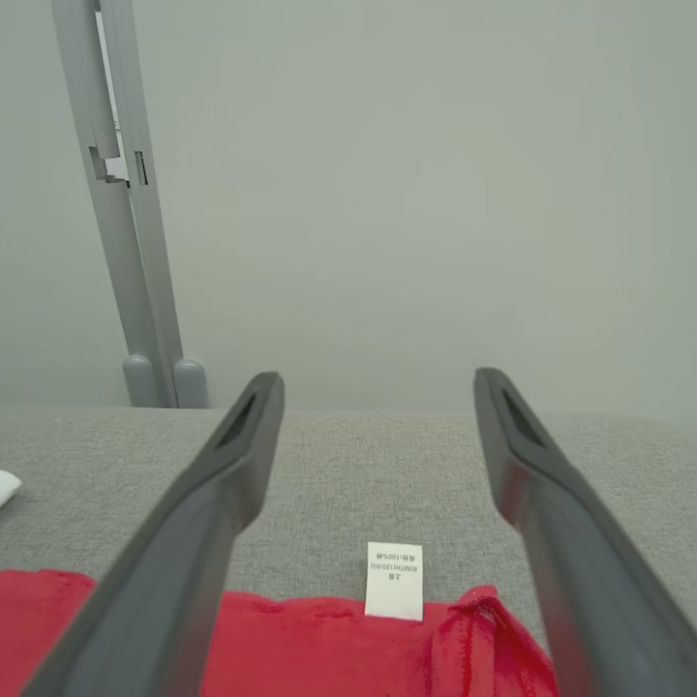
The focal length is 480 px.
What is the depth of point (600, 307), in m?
0.64
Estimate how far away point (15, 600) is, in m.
0.18
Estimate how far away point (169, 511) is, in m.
0.07
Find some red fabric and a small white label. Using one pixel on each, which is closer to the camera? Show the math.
Red fabric: pixel (294, 647), depth: about 19.1 cm
Small white label: pixel (393, 577), depth: about 21.7 cm
Depths: 19.1 < 21.7
Closer: red fabric
